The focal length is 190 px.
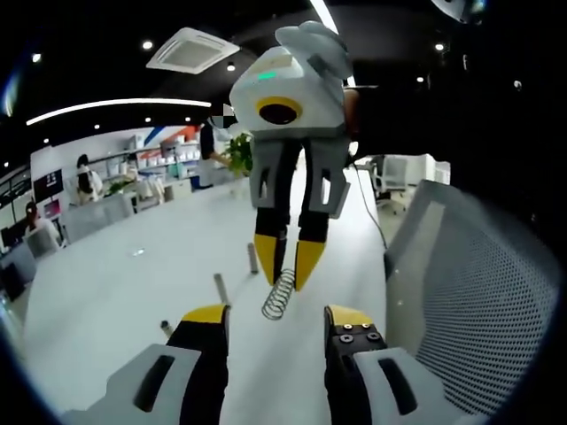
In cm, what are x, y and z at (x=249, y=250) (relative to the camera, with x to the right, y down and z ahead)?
(-5.3, 5.2, 30.4)

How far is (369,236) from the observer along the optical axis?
409 mm

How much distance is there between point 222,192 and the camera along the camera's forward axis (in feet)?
3.712

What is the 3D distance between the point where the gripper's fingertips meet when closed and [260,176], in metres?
0.104

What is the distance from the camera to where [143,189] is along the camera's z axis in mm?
2107

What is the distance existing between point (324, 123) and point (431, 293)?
0.225m

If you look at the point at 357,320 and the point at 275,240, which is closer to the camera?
the point at 357,320

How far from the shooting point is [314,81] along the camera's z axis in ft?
0.273

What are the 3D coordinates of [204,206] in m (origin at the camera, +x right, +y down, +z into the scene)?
(-0.367, -0.055, 0.835)

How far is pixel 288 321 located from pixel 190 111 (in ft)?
17.723

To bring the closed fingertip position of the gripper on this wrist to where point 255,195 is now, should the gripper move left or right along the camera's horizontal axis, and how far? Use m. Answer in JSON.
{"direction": "left", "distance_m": 0.026}

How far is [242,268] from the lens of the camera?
0.334 metres

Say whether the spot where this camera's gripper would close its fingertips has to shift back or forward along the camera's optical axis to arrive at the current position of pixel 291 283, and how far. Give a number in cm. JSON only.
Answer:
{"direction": "forward", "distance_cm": 3.6}

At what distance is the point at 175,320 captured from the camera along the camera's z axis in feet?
0.675

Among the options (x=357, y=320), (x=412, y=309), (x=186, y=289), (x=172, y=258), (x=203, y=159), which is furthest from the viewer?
(x=203, y=159)

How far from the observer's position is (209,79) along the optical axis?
2.659 m

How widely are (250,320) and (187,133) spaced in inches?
212.49

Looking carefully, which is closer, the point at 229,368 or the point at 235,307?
the point at 229,368

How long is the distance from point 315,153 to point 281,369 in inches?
8.16

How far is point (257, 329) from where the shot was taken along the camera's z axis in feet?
0.658

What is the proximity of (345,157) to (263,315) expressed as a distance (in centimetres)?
21.1

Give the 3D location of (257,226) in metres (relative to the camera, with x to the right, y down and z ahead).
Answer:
(-0.020, 0.007, 0.156)

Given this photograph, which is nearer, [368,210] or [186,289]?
[186,289]

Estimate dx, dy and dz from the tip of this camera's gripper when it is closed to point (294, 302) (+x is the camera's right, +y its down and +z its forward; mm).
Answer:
(14, 59, 128)

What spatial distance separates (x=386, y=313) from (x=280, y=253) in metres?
0.188

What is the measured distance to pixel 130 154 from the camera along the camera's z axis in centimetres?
307.3

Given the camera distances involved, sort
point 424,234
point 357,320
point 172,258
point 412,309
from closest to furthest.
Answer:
point 357,320 → point 412,309 → point 424,234 → point 172,258
